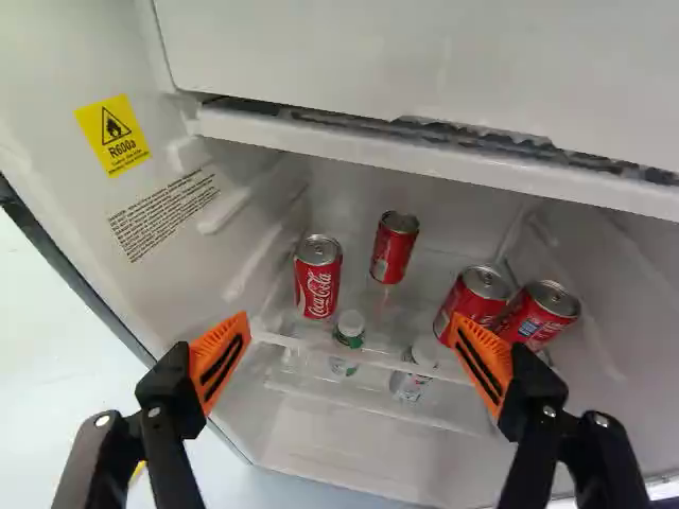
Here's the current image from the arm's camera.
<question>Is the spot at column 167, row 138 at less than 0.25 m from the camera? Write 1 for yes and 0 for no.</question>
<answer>1</answer>
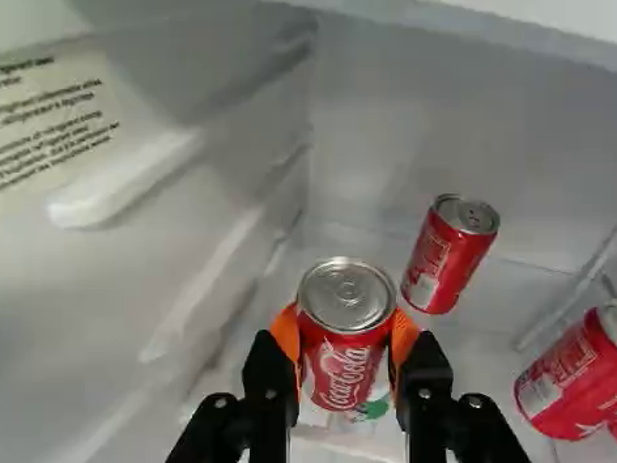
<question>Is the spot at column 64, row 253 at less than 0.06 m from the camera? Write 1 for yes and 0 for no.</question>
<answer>0</answer>
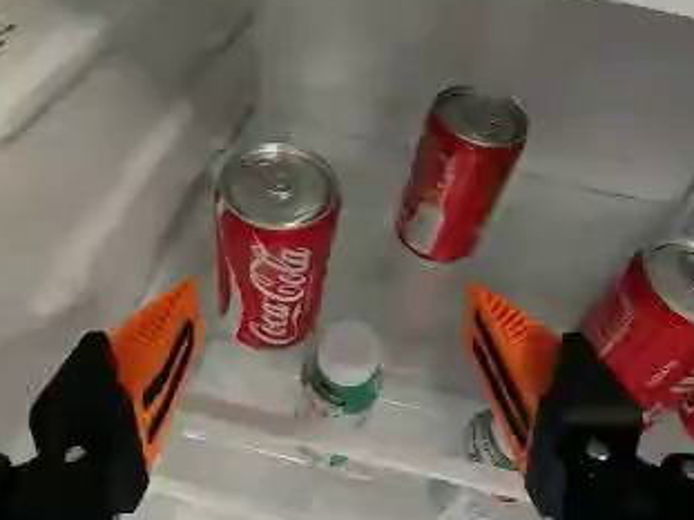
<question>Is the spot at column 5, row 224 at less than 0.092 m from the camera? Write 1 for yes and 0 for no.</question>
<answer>0</answer>
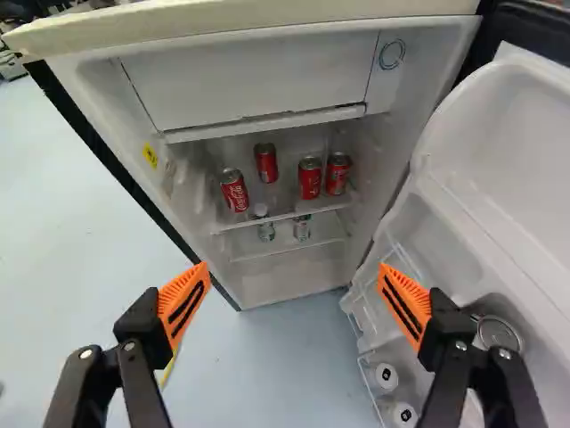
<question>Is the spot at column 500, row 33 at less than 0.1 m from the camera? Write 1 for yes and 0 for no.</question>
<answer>0</answer>
